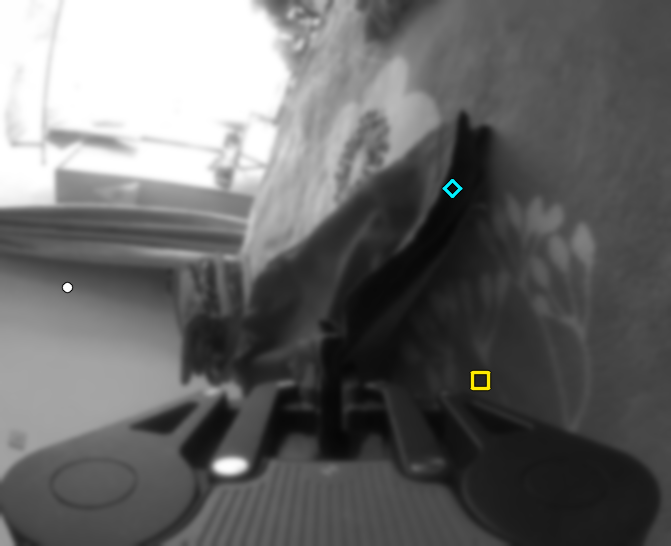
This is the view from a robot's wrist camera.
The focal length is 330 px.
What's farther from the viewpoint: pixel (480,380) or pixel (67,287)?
Pixel (67,287)
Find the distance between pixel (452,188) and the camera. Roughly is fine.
Around 154 mm
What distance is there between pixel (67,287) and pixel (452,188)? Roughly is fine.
Around 2036 mm
